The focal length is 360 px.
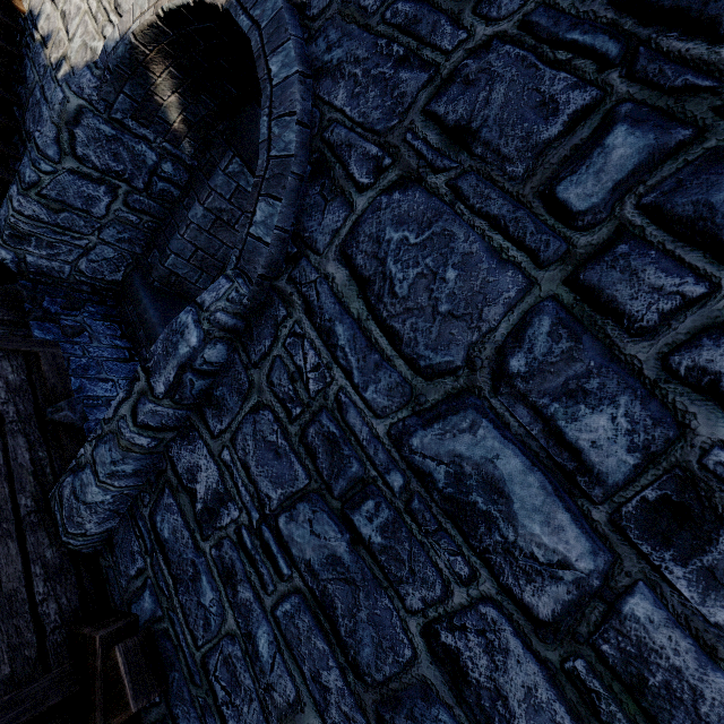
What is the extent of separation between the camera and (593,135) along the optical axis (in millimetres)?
1337

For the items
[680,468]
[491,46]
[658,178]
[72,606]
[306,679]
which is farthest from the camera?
[72,606]

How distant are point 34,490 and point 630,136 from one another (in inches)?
170

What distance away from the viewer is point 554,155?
1.40 m

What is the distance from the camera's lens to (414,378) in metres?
1.62

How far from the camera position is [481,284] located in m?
1.50

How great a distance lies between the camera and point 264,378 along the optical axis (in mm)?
2088

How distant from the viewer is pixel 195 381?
224 cm

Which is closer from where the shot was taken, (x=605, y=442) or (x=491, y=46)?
(x=605, y=442)

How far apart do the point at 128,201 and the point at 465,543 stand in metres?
4.94

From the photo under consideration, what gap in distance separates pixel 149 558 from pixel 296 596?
1320 mm

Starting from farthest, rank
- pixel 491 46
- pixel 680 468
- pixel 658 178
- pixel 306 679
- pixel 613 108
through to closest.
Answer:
1. pixel 306 679
2. pixel 491 46
3. pixel 613 108
4. pixel 658 178
5. pixel 680 468

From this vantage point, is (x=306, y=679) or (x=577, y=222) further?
(x=306, y=679)

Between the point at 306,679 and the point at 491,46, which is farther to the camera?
the point at 306,679

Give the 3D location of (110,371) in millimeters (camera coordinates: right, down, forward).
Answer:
(-2941, 112, 4230)

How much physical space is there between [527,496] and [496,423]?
0.93ft

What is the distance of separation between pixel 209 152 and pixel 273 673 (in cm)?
488

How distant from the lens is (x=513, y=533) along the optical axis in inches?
53.6

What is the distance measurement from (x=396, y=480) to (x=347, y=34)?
2.36 meters

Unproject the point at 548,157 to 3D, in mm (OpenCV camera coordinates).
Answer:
(725, -795, 1410)

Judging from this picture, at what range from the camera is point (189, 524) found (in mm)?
2316

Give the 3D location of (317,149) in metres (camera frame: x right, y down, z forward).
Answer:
(-0.25, -1.19, 2.02)

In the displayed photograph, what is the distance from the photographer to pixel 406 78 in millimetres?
1767
